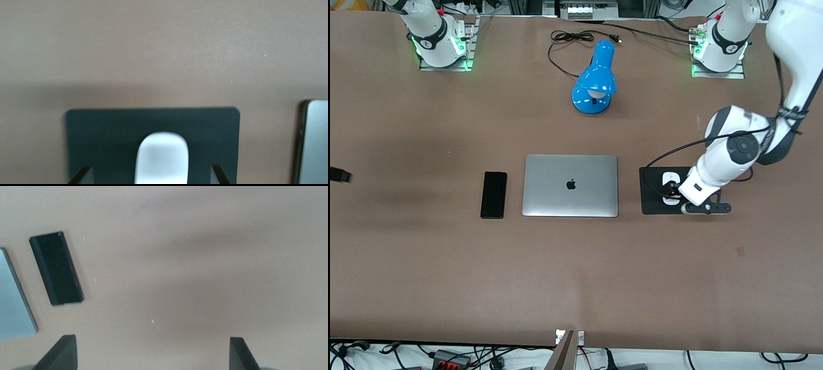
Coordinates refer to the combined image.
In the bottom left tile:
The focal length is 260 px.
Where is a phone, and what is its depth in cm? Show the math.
Location: (57, 268)
Endpoints: (45, 234), (67, 303)
Apparent size = √((67 - 45)² + (303 - 234)²) = 72 px
True size ≈ 15.5 cm
Depth = focal length · true size / apparent size = 260 · 15.5 / 72 = 56.0 cm
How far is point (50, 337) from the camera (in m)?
0.597
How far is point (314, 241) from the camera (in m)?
0.487
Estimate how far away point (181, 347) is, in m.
0.581
